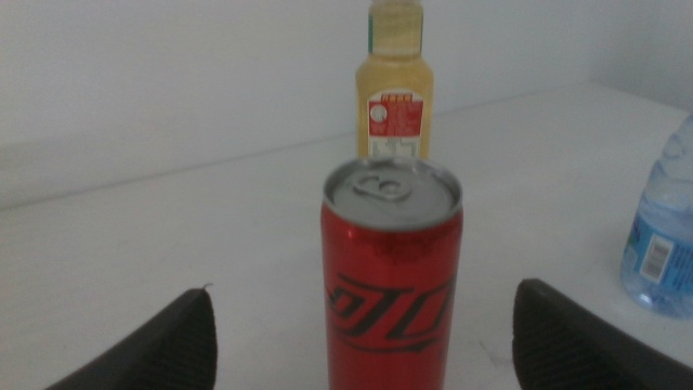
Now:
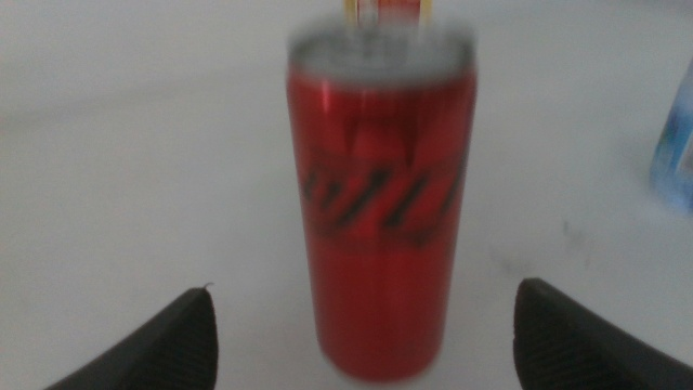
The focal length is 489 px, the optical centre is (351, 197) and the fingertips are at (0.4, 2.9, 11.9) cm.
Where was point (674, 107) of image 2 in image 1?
[638, 211]
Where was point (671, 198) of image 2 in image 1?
[638, 294]
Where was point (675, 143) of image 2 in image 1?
[637, 247]
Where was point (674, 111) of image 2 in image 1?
[638, 214]
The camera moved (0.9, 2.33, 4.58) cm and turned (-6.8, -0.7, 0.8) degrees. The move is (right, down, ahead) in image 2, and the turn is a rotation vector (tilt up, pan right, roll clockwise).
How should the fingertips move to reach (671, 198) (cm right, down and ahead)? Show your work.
In image 1: (638, 294)
Lens distortion: small
Corrected for the turn = (638, 294) rotated by (6.8, 0.7, -0.8) degrees = (642, 231)
Disparity in y = 231 - 198 = 33 px
Pixels from centre = 231 - 197 = 34 px
Depth = (focal length * move down - pixels from centre * move ahead) / disparity = (489 * 2.33 - 34 * 4.58) / 33 = (1139.37 - 155.72) / 33 = 983.65 / 33 = 29.8 cm
Right of the camera = (x - centre x) * depth / focal length = (671 - 351) * 29.8 / 489 = 19.5 cm
Down from the camera = (y - centre y) * depth / focal length = (198 - 197) * 29.8 / 489 = 0.1 cm
From the fingertips = (right, down, depth) - fingertips = (19.5, 0.1, 29.8) - (0.4, 2.9, 11.9) = (19.1, -2.8, 17.9) cm
Between the fingers? no
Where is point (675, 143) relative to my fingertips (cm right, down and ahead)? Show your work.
In image 1: (637, 247)
Lens distortion: small
Corrected for the turn = (637, 247) rotated by (6.8, 0.7, -0.8) degrees = (644, 185)
Disparity in y = 185 - 143 = 42 px
Pixels from centre = 185 - 197 = -12 px
Depth = (focal length * move down - pixels from centre * move ahead) / disparity = (489 * 2.33 - (-12) * 4.58) / 42 = (1139.37 - (-54.96)) / 42 = 1194.33 / 42 = 28.4 cm
Right of the camera ~ 18.7 cm
Down from the camera ~ -3.1 cm
From the fingertips = (right, down, depth) - fingertips = (18.7, -3.1, 28.4) - (0.4, 2.9, 11.9) = (18.3, -6.0, 16.5) cm
Between the fingers? no
